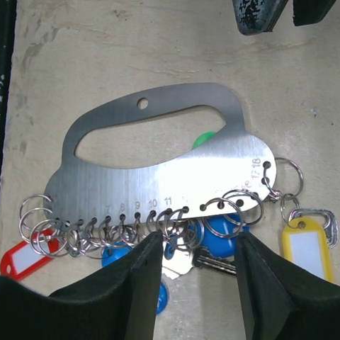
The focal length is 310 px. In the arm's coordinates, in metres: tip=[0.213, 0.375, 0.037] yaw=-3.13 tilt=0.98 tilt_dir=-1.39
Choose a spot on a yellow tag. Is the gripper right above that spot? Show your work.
Yellow tag: at (304, 244)
Where the gripper would land: (212, 227)
Gap right in the image ≈ 0.050 m
Gap up in the image ≈ -0.009 m
Image right, in the arm's axes = (cos(yaw), sin(yaw)) = (cos(-3.13), sin(-3.13)) = (-1.000, -0.012)
Image up, in the arm's axes = (-sin(yaw), cos(yaw)) = (0.012, -1.000)
Move = gap right × image right + gap up × image up = 0.050 × (-1.000, -0.012) + (-0.009) × (0.012, -1.000) = (-0.050, 0.008) m
New position = tip + move = (0.213, 0.375) + (-0.050, 0.008) = (0.163, 0.383) m
Distance to move = √((-0.050)² + 0.008²) = 0.051 m
Lined up (within 0.02 m)? 0.051 ≥ 0.02, so no
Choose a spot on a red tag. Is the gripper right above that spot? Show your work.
Red tag: at (19, 261)
Where the gripper would land: (212, 227)
Gap right in the image ≈ -0.132 m
Gap up in the image ≈ -0.023 m
Image right, in the arm's axes = (cos(yaw), sin(yaw)) = (cos(-3.13), sin(-3.13)) = (-1.000, -0.012)
Image up, in the arm's axes = (-sin(yaw), cos(yaw)) = (0.012, -1.000)
Move = gap right × image right + gap up × image up = -0.132 × (-1.000, -0.012) + (-0.023) × (0.012, -1.000) = (0.132, 0.025) m
New position = tip + move = (0.213, 0.375) + (0.132, 0.025) = (0.345, 0.400) m
Distance to move = √(0.132² + 0.025²) = 0.134 m
Lined up (within 0.02 m)? 0.134 ≥ 0.02, so no
